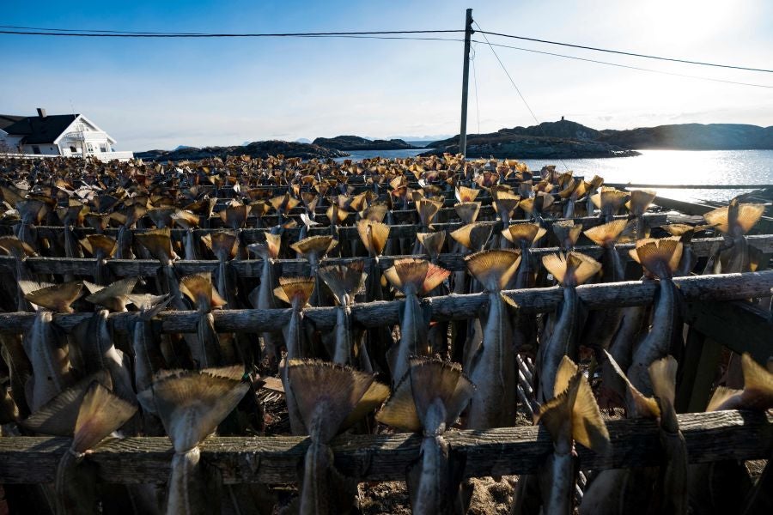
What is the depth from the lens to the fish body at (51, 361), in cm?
155.0
